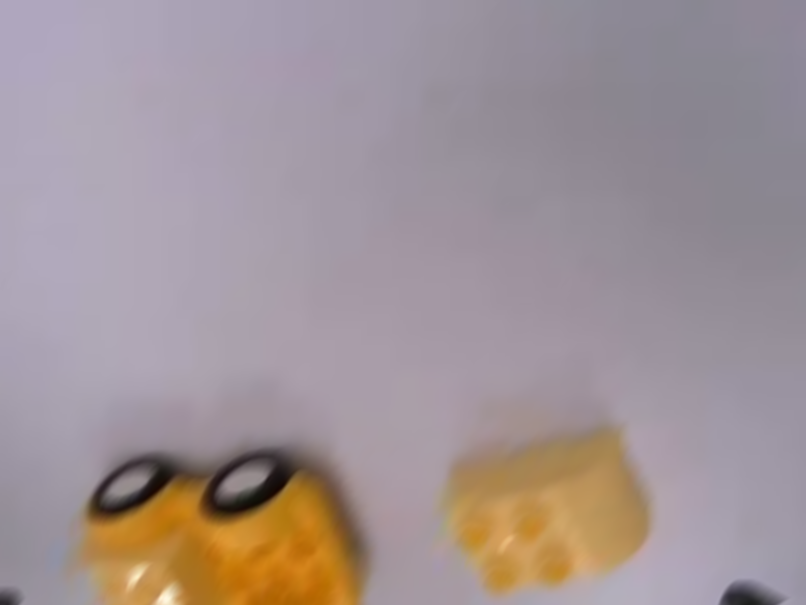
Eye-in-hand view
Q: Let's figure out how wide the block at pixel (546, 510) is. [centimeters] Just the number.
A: 5.2
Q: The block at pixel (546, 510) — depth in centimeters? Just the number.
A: 17.7
